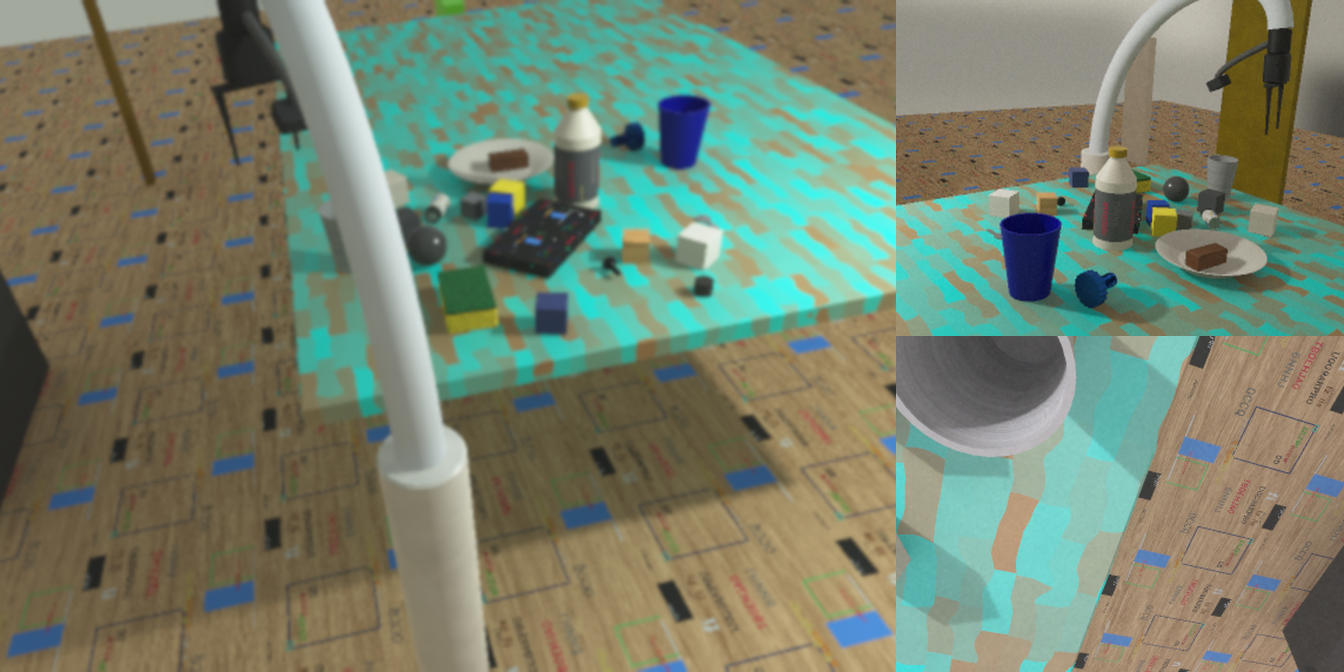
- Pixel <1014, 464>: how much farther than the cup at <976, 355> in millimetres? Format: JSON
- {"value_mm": 66}
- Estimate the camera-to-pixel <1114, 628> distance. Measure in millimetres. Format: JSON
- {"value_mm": 1268}
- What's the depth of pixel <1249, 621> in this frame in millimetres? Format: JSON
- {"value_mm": 1260}
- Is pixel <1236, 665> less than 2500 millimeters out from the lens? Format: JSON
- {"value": true}
